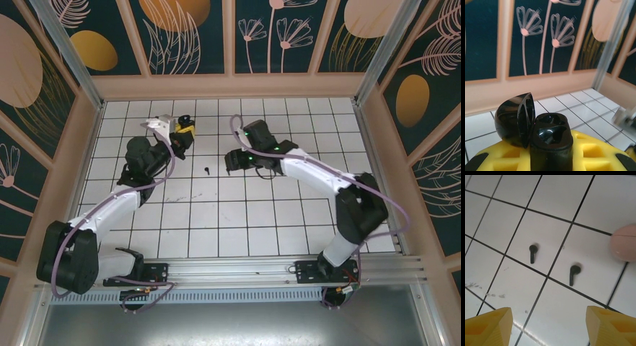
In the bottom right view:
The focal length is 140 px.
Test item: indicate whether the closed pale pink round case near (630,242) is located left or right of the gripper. Right.
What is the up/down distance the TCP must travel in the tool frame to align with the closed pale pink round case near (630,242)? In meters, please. Up 0.014 m.
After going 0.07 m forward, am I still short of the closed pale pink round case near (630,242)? Yes.
